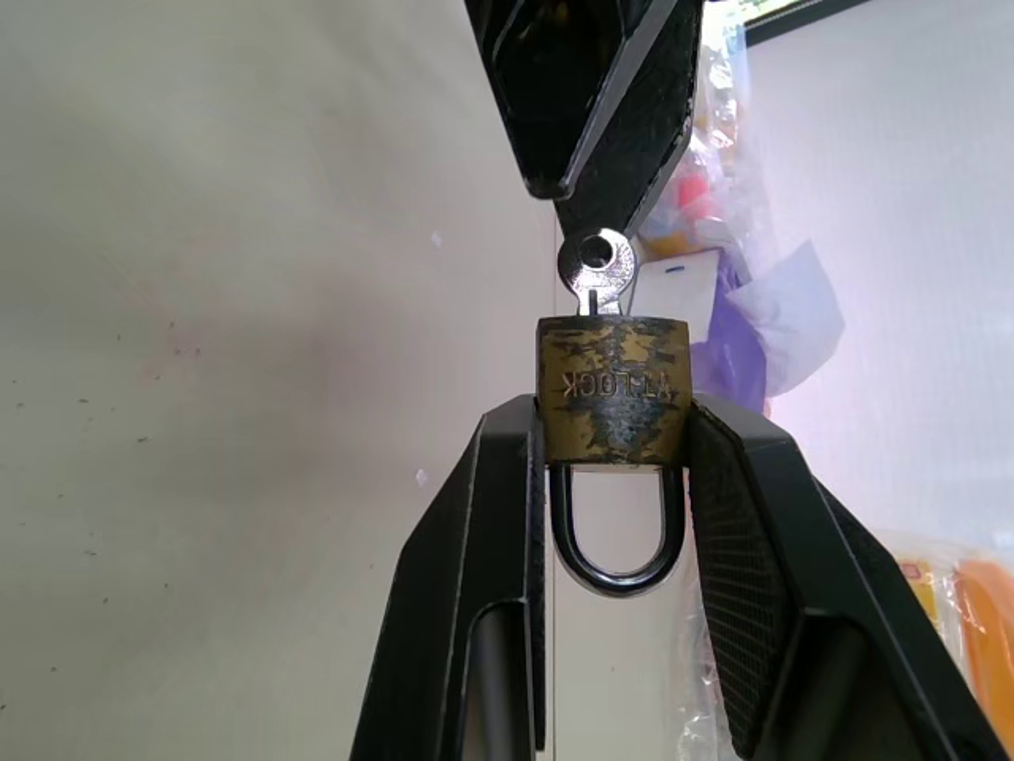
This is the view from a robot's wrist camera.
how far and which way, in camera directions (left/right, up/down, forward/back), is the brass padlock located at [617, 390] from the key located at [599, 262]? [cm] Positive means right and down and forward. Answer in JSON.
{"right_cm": 0.1, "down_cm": 2.2, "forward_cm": -1.2}
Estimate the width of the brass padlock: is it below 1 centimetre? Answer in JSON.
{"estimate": false}
